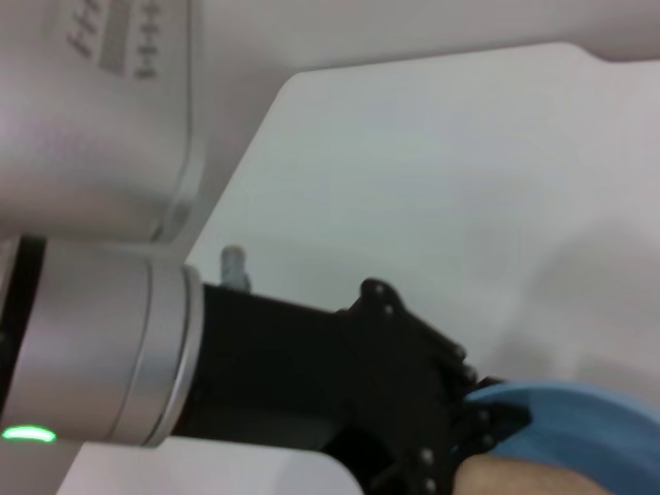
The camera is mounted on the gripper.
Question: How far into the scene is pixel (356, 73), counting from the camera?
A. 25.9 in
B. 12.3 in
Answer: A.

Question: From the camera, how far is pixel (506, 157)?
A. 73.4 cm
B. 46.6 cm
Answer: B.

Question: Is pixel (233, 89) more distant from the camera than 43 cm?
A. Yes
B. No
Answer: A.

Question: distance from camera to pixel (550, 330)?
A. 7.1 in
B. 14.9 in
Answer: B.

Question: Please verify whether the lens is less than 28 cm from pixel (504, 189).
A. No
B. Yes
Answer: A.

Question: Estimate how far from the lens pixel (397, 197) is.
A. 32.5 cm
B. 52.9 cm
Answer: B.

